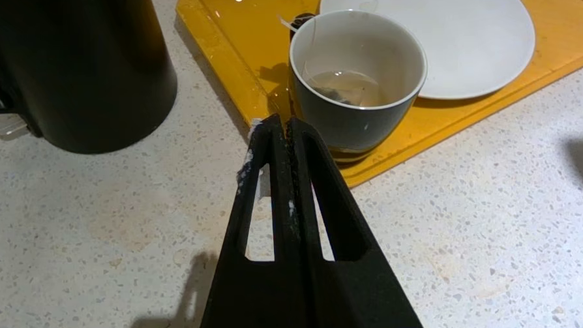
(1) What's the distance from my viewpoint to the spot at (462, 82)? In m, please. Tell me briefly.
Solution: Somewhere near 0.396 m.
(2) Work out how far the spot at (31, 270) is from the camera's viewpoint. In m, please. Tell me briefly.
Solution: 0.295 m from the camera.
(3) Report the depth value at the spot at (236, 70). In m, please. Tell me briefly.
Solution: Roughly 0.366 m.
(4) So how far away from us is the spot at (250, 12) in this picture? In m, please. Tell me briefly.
Solution: Approximately 0.442 m.
(5) Depth reading at the spot at (110, 259)? In m, please. Tell me briefly.
Solution: Depth: 0.305 m.
(6) Looking at this photo, what's the depth of the spot at (4, 177)? In m, please. Tell me briefly.
Solution: 0.329 m, roughly.
(7) Find the depth of the spot at (409, 167). In m, please. Tell me briefly.
Solution: About 0.365 m.
